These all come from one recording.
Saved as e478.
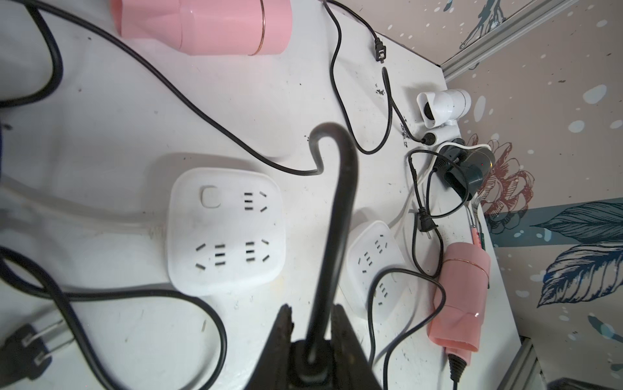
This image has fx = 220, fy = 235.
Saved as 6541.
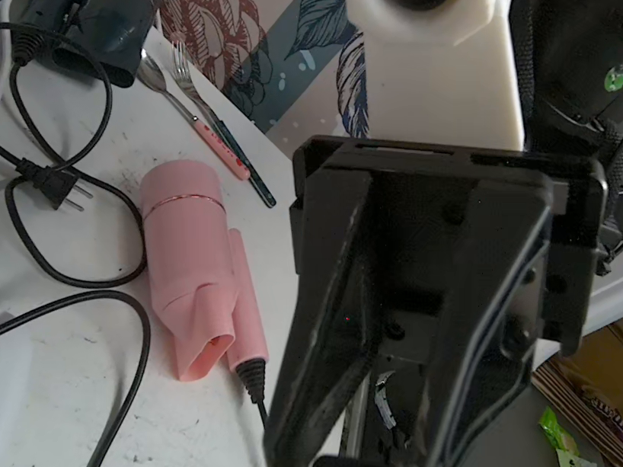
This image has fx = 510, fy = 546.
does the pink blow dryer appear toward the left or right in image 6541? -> left
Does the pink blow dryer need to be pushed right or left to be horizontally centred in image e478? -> right
